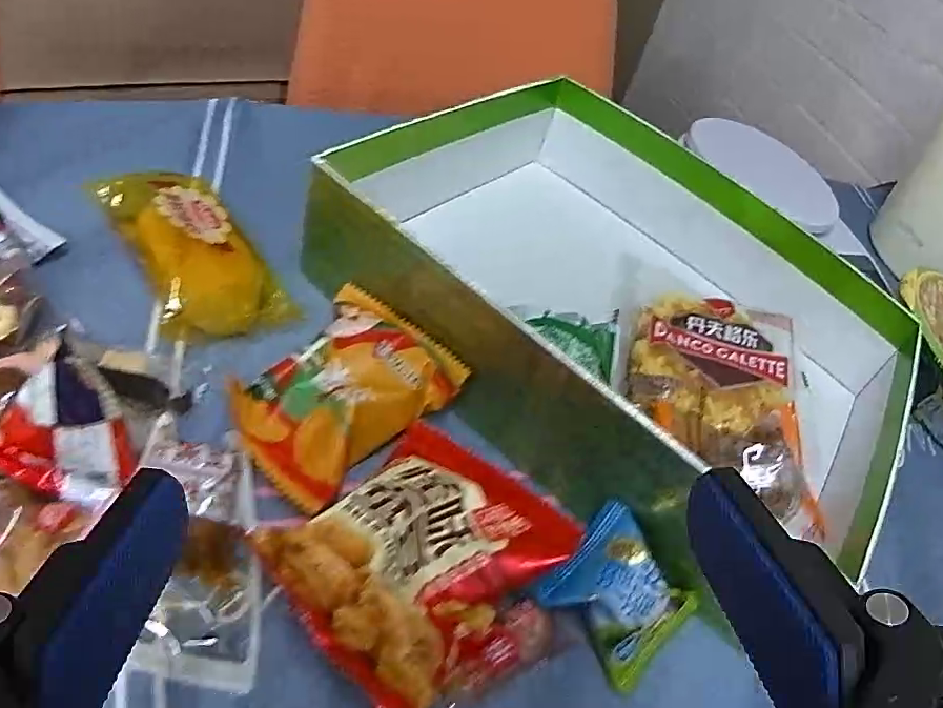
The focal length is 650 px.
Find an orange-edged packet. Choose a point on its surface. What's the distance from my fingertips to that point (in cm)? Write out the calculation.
Where the fingertips would meet: pixel (434, 459), depth ≈ 13.1 cm
Orange-edged packet: pixel (372, 373), depth ≈ 24.5 cm
Forward = object depth − fingertip depth = 24.5 − 13.1 = 11.4 cm
Right of the fingertips ≈ -2.4 cm
Down from the fingertips ≈ -0.3 cm
Total distance = √(forward² + right² + down²) = √(11.4² + (-2.4)² + (-0.3)²) = 11.7 cm
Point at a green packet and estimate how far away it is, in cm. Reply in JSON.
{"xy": [630, 606], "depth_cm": 19.4}
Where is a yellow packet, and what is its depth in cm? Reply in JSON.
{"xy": [209, 278], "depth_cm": 25.5}
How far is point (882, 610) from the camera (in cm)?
6.2
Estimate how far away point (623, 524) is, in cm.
21.7
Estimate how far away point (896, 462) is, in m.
0.208
